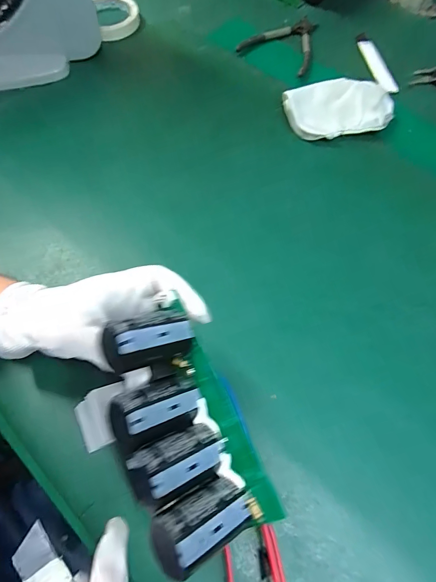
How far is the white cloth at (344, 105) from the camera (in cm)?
45.6
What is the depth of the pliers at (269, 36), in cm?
53.1
